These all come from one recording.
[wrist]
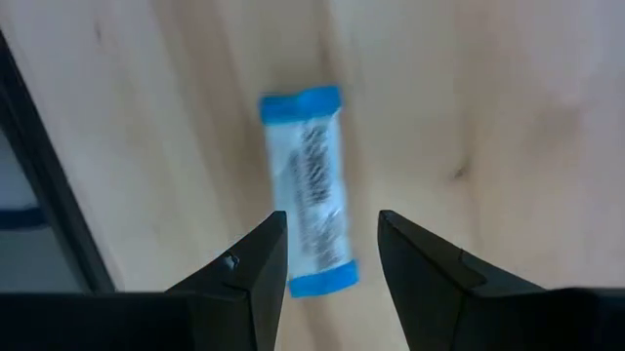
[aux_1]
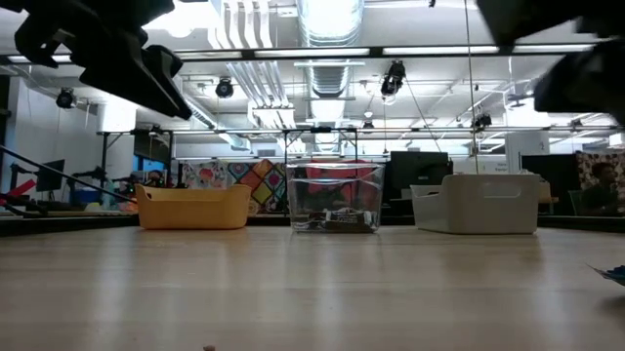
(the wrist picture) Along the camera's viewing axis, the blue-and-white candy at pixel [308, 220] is 5 in out.
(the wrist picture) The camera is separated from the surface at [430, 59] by 5 in.
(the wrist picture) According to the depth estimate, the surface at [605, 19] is 5 in from the camera.
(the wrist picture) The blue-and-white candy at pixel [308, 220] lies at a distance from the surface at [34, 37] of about 6 in.
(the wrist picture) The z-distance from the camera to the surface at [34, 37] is 5 in.
